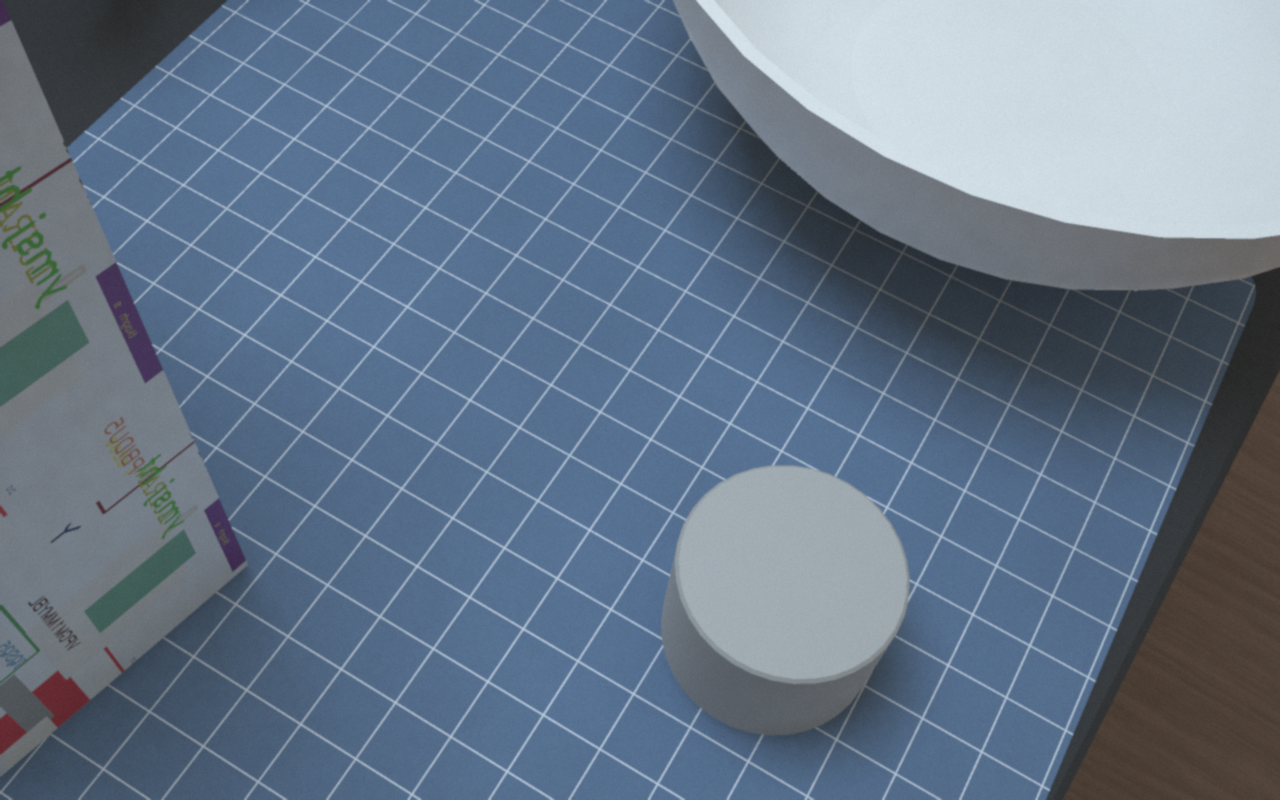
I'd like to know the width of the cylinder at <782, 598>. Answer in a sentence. The width across the cylinder at <782, 598> works out to 4.0 cm.
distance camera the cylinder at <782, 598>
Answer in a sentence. The camera is separated from the cylinder at <782, 598> by 23.7 cm.
